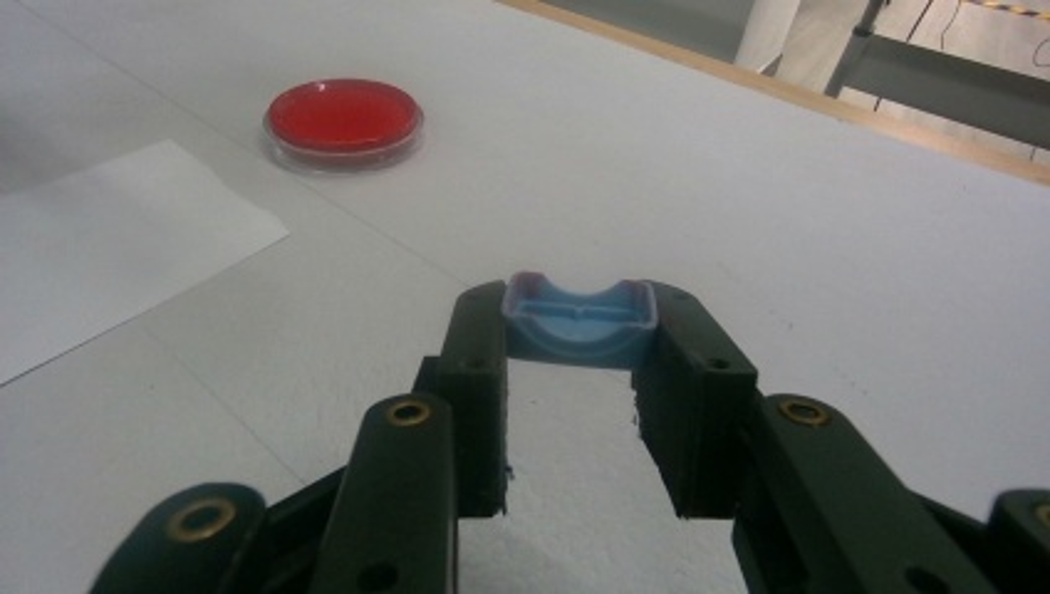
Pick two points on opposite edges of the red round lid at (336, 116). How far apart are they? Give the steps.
Actual size ≈ 7.4 cm
Edge pixels: (268, 116), (419, 116)
Size in the image = 419 - 268 = 151 px
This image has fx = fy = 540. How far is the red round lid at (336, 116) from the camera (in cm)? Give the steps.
Distance from the camera = focal length * actual size / size in the image = 540 * 7.4 / 151 = 26.5 cm
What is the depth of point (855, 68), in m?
1.400
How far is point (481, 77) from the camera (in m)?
0.359
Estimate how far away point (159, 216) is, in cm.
22.7
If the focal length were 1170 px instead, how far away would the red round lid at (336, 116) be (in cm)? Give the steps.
Distance from the camera = focal length * actual size / size in the image = 1170 * 7.4 / 151 = 57.3 cm
